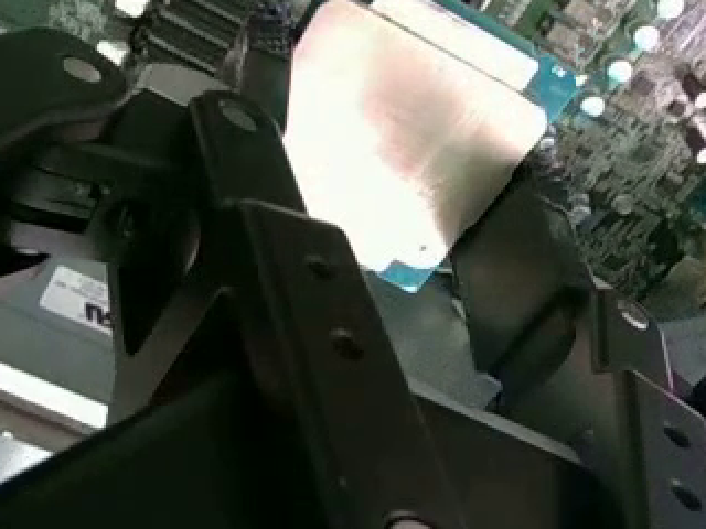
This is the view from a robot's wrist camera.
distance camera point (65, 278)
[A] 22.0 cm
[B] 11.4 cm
A

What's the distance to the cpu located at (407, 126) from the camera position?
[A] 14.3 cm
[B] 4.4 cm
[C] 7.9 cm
A

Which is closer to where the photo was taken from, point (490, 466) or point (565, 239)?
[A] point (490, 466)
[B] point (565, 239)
A

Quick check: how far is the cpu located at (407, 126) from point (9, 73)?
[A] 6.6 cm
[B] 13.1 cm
A

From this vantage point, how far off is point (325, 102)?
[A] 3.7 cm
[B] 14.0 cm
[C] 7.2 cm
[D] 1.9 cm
B

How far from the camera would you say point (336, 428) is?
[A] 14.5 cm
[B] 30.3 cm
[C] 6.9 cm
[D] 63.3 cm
C

